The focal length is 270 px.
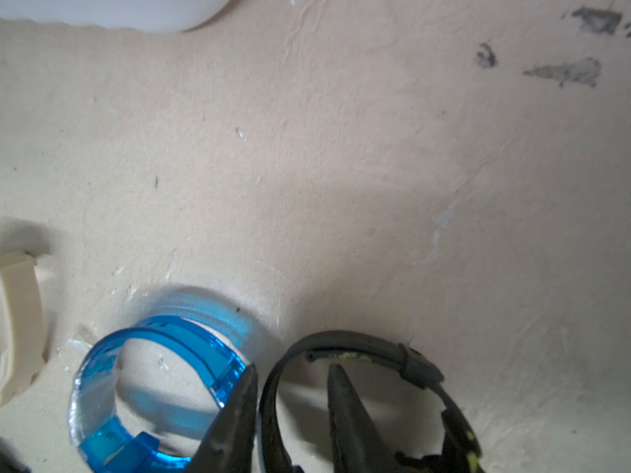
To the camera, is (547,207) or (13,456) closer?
(547,207)

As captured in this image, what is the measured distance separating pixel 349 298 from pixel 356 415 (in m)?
0.049

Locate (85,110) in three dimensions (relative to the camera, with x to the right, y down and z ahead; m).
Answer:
(-0.106, -0.054, 0.113)

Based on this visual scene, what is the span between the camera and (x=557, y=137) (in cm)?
11.0

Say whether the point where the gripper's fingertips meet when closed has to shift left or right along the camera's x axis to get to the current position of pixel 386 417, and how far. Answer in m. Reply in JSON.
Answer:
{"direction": "right", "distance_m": 0.039}

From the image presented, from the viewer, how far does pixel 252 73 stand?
0.110 m

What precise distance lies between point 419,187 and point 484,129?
31 millimetres

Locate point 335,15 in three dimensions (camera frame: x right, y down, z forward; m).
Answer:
(0.007, -0.083, 0.107)

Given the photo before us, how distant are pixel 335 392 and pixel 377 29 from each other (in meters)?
0.126

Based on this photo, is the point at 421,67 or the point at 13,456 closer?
the point at 421,67

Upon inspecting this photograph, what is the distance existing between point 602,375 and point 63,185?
9.71 inches

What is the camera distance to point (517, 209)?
0.370 ft

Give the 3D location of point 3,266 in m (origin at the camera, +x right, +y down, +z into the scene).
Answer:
(-0.134, 0.012, 0.102)

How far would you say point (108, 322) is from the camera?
0.402 feet

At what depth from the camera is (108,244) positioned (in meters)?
0.119

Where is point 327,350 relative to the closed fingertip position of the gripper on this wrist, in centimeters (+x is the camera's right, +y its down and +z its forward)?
(1.2, -0.4, 2.1)

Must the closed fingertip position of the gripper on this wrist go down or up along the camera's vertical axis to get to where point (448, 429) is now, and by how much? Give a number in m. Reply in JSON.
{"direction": "down", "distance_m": 0.023}

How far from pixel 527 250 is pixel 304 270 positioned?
9.0 centimetres

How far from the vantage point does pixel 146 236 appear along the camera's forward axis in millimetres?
117

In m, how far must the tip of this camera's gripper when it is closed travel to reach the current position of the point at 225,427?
0.033

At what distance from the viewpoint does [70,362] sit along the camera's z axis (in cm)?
12.6

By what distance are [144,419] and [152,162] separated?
118 mm

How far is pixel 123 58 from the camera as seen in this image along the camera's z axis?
0.362ft

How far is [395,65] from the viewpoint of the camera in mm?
109
